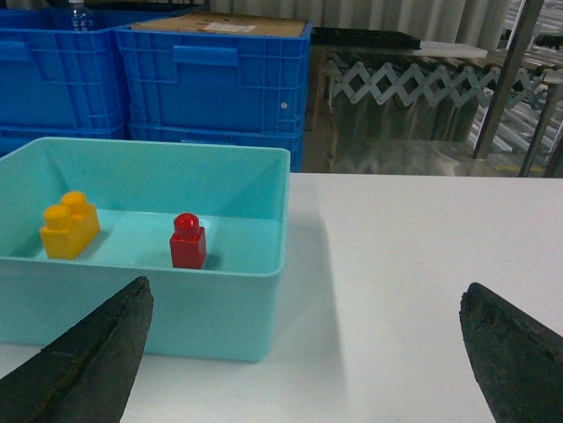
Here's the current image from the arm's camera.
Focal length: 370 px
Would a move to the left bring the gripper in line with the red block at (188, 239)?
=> Yep.
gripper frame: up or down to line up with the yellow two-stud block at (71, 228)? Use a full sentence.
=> In the tool frame, the vertical direction toward the yellow two-stud block at (71, 228) is down.
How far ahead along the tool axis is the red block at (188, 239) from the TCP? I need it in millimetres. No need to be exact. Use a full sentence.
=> The forward distance from the fingertips along the tool axis to the red block at (188, 239) is 236 millimeters.
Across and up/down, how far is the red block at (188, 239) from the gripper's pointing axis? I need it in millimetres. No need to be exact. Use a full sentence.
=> To line the gripper up with the red block at (188, 239) in its own frame, it should move 100 millimeters to the left and 149 millimeters down.
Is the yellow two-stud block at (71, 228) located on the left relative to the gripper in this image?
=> Yep.
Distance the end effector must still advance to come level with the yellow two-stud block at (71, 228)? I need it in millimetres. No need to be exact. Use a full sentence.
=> Depth-wise, along the approach, the yellow two-stud block at (71, 228) lies in front of the fingers by 252 millimeters.
